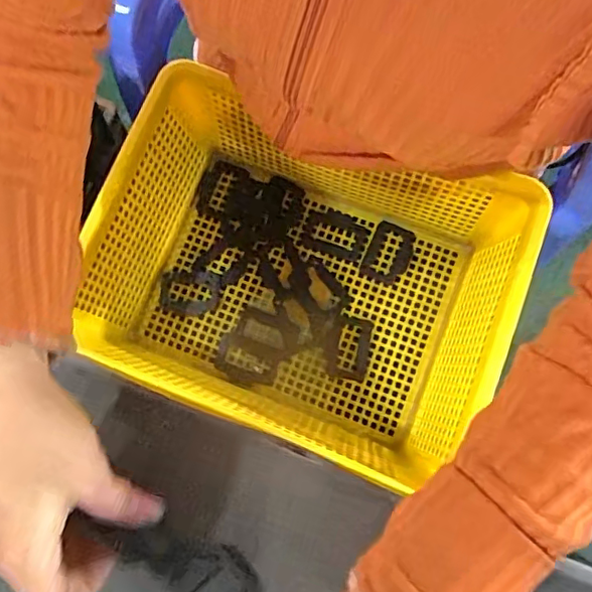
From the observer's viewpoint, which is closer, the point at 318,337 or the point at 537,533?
the point at 537,533

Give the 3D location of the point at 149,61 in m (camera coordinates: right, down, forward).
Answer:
(-0.148, -0.237, 0.567)

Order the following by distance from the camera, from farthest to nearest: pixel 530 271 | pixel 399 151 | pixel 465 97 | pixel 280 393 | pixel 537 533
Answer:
pixel 280 393
pixel 530 271
pixel 399 151
pixel 537 533
pixel 465 97

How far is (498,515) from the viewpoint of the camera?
25.7 centimetres

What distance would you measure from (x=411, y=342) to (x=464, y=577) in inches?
9.53

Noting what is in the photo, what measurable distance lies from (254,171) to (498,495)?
351mm

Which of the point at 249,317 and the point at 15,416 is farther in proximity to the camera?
the point at 249,317

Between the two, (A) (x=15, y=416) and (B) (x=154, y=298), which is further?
(B) (x=154, y=298)

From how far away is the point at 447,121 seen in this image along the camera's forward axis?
0.250 metres

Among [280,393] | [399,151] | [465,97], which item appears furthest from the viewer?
[280,393]

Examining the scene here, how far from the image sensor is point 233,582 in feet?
1.055

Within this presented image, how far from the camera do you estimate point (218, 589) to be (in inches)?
12.61

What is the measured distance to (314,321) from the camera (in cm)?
48.4

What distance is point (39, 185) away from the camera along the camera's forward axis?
285 millimetres

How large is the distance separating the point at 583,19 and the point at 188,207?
1.249 feet

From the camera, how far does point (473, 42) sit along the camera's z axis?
0.206 metres

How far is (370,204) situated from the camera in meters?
0.490

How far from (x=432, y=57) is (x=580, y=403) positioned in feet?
0.563

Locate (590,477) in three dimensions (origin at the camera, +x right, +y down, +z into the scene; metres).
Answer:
(0.136, 0.084, 0.258)

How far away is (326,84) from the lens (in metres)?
0.256

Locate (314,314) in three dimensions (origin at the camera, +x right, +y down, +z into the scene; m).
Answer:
(0.016, 0.016, 0.485)

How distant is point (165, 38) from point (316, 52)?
0.399m

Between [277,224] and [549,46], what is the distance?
0.329 metres
